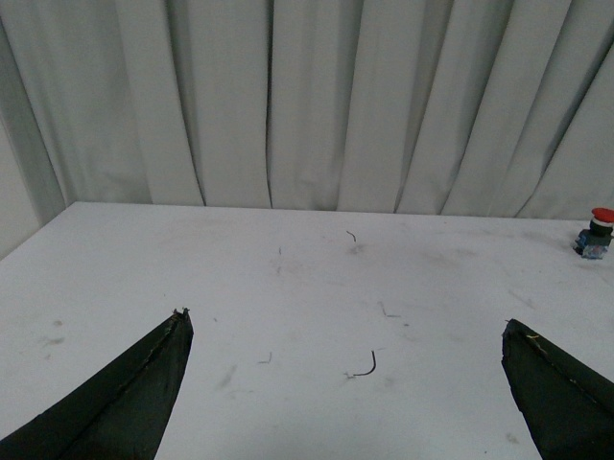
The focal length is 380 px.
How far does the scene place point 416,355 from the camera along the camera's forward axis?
426mm

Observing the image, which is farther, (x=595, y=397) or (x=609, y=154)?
(x=609, y=154)

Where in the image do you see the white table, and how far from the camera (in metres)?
(289, 315), 0.474 metres

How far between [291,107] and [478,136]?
0.297 m

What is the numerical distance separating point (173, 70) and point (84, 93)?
15.1 centimetres

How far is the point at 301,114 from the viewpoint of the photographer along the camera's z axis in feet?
1.926

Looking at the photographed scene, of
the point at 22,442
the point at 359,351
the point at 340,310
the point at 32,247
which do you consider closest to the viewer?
the point at 22,442

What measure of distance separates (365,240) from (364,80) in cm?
24.6

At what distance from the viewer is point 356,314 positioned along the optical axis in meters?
0.480

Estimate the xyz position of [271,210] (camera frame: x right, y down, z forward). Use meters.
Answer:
(-0.064, -0.047, 0.708)

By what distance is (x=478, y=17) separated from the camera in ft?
1.665

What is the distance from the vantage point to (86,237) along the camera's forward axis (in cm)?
61.2

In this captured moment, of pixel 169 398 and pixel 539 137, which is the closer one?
pixel 169 398

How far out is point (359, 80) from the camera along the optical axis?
0.548 metres

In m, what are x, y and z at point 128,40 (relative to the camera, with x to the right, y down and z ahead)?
(-0.246, -0.269, 0.522)

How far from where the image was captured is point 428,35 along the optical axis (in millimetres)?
527

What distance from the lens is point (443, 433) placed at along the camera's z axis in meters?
0.347

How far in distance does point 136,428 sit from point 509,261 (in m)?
0.626
